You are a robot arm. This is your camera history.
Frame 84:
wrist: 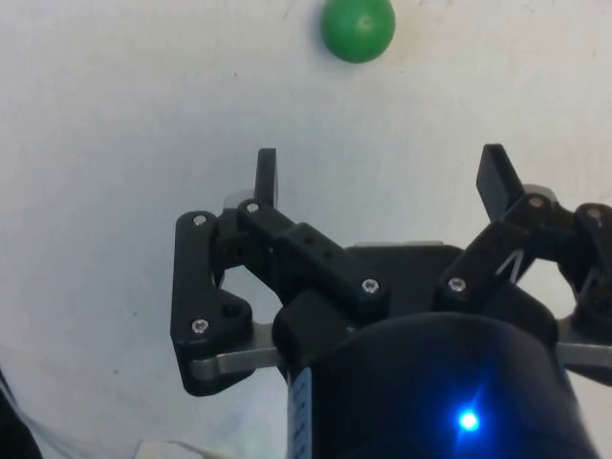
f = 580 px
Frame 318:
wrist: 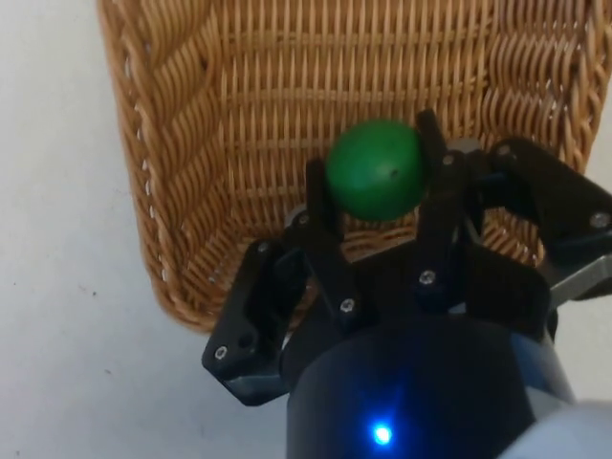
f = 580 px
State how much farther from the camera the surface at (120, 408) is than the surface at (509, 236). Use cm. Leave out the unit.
11.5
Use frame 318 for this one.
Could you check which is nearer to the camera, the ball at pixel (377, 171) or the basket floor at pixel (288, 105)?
ball
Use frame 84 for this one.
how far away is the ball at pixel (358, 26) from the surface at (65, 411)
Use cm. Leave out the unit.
50.9
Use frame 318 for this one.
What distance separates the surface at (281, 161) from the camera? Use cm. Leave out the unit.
29.4
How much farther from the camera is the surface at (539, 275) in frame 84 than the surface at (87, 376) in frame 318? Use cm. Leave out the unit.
8.0
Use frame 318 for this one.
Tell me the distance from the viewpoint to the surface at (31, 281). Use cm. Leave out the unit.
34.2
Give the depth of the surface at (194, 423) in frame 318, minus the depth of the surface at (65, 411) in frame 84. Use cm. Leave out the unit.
-20.4
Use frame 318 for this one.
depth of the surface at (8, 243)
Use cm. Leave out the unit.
32.7
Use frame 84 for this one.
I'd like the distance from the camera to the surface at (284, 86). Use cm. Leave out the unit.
39.1
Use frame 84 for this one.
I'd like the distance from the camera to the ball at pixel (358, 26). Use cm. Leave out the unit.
32.4
